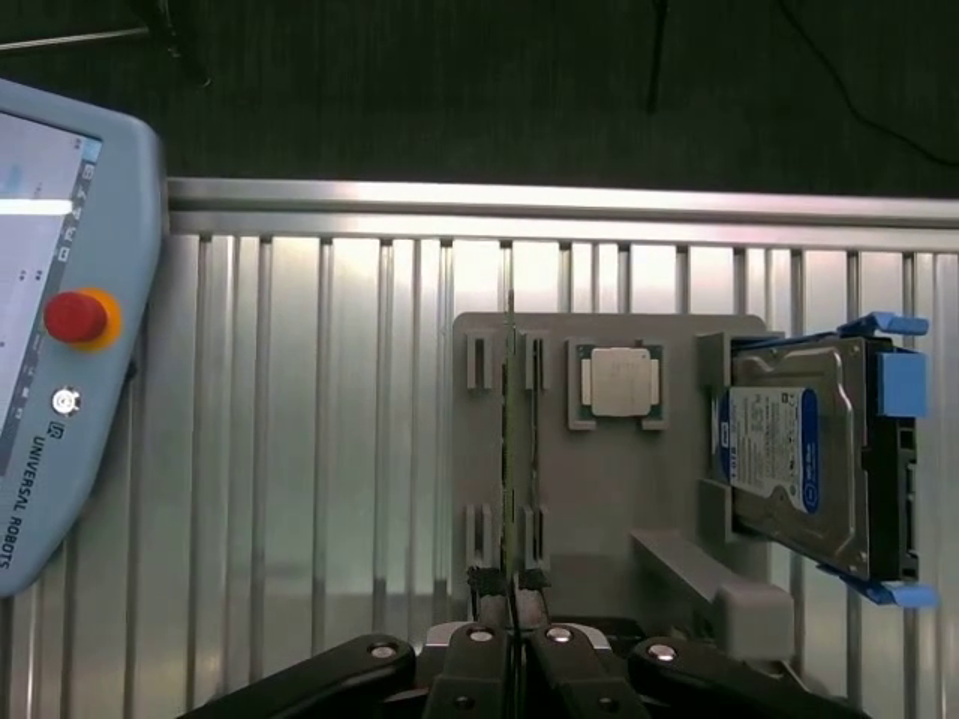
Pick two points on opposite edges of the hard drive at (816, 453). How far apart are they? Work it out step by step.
True size ≈ 10.3 cm
Edge pixels: (814, 337), (819, 562)
Size in the image = √((819 - 814)² + (562 - 337)²) = 225 px
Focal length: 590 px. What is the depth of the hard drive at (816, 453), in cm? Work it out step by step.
Distance = focal length × true size / size in the image = 590 × 10.3 / 225 = 27.0 cm
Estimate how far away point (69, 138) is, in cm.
34.8
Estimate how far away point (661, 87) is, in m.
1.269
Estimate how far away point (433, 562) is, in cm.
38.6
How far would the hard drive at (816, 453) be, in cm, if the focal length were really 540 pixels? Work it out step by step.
Distance = focal length × true size / size in the image = 540 × 10.3 / 225 = 24.7 cm
